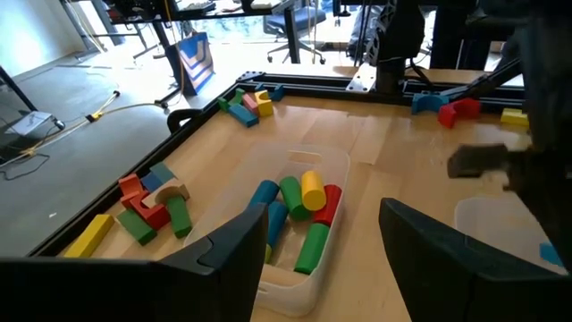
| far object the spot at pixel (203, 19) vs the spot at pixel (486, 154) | the spot at pixel (203, 19) |
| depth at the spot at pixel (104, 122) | 2.79 m |
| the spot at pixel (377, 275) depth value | 0.32 m |
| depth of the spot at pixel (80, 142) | 2.56 m |
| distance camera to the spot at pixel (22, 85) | 3.90 m |
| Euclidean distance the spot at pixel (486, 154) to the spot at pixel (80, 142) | 3.09 m |
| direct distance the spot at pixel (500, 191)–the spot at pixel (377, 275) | 0.21 m |
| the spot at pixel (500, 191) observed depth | 0.38 m |
